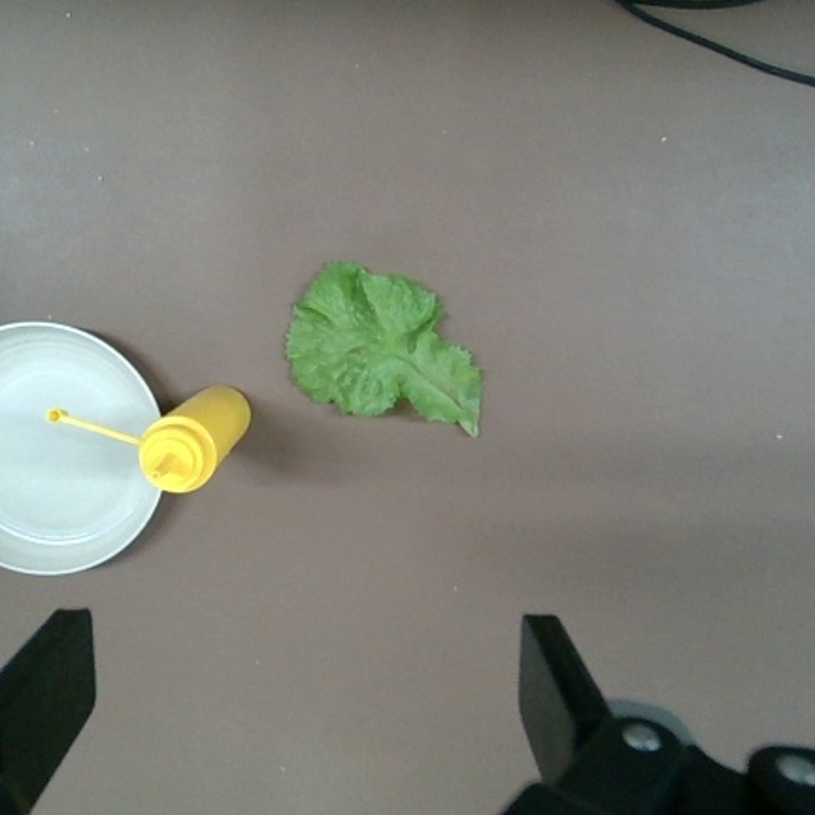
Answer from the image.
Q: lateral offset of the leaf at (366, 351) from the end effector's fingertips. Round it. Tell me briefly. 0.02 meters right, more or less.
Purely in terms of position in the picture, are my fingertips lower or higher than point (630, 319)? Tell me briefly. The fingertips are lower in the picture.
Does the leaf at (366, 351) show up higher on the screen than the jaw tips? Yes.
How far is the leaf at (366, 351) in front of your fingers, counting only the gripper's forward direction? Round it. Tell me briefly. 0.40 meters from the fingertips.
